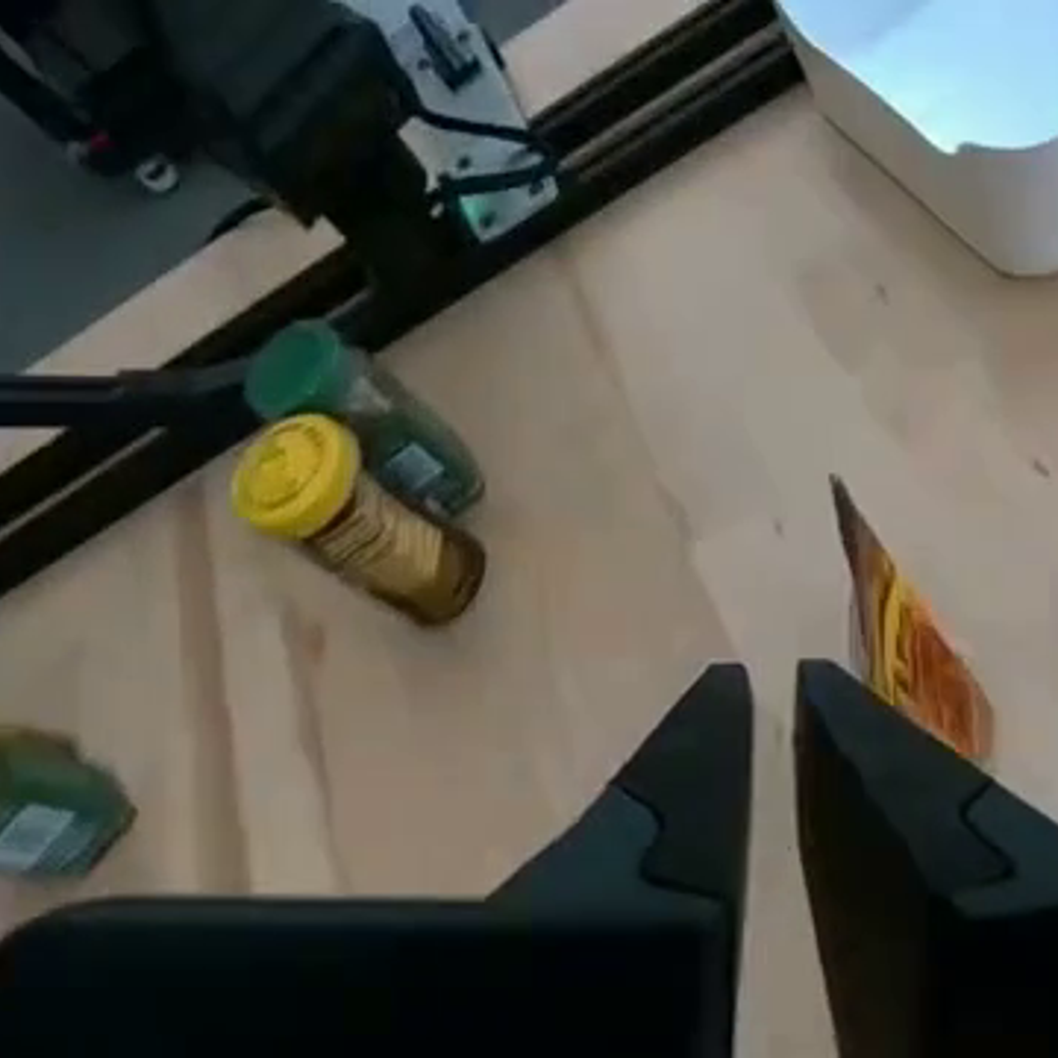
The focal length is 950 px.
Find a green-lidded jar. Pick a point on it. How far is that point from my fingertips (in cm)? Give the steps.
Where the fingertips would meet: pixel (767, 696), depth ≈ 10.9 cm
Green-lidded jar: pixel (310, 377), depth ≈ 36.8 cm
Forward = object depth − fingertip depth = 36.8 − 10.9 = 25.9 cm
Right of the fingertips ≈ -15.2 cm
Down from the fingertips ≈ -7.9 cm
Straight-line distance = √(forward² + right² + down²) = √(25.9² + (-15.2)² + (-7.9)²) = 31.1 cm
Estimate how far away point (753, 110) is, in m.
0.494
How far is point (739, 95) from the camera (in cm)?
48.8
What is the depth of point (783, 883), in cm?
32.4
